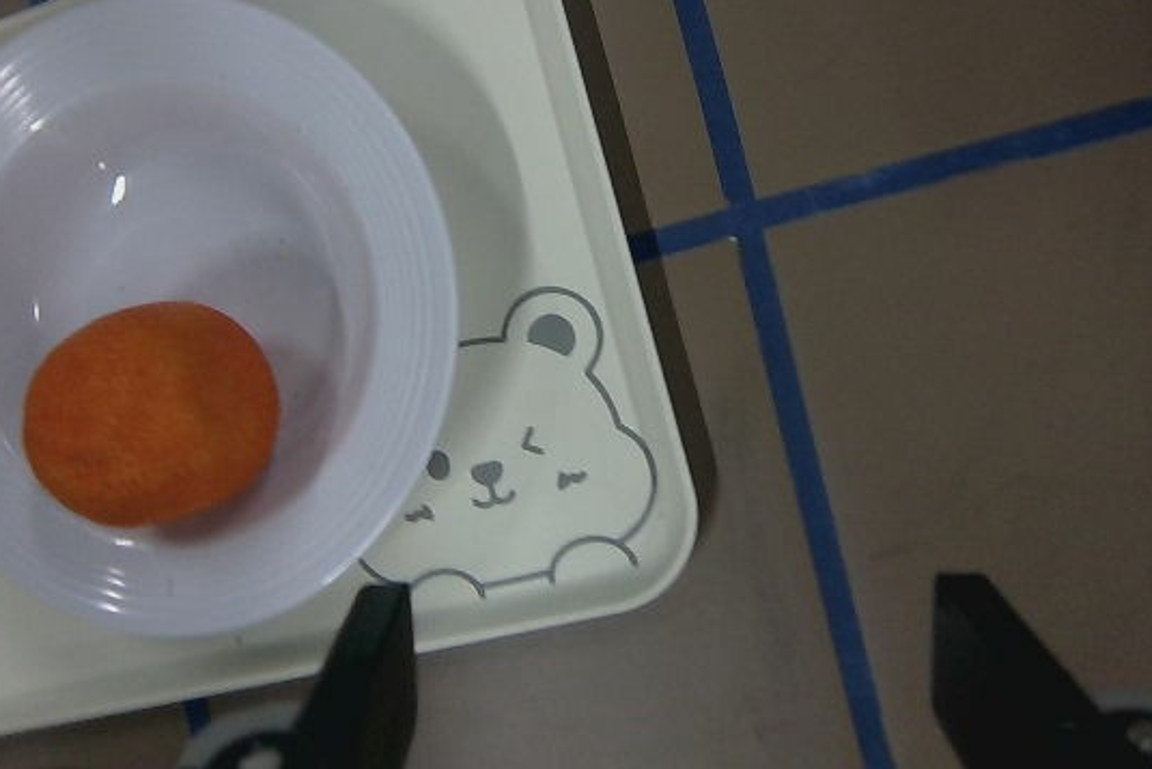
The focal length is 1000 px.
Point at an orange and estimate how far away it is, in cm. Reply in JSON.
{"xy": [151, 408], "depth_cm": 31.3}
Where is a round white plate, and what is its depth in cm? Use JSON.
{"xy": [156, 145], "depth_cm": 35.7}
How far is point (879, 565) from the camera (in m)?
0.32
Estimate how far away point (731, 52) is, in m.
0.33
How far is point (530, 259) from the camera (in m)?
0.34
